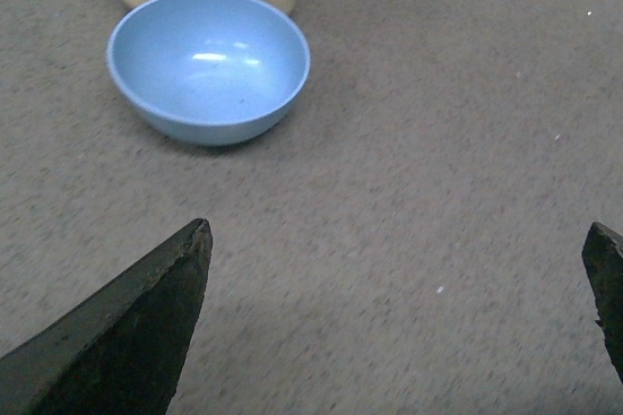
Question: Is the target, the blue bowl at 210,63, left or right of where the fingers are?
Answer: Left

Question: Distance of the blue bowl at 210,63 from the lens?
Answer: Around 37.1 cm

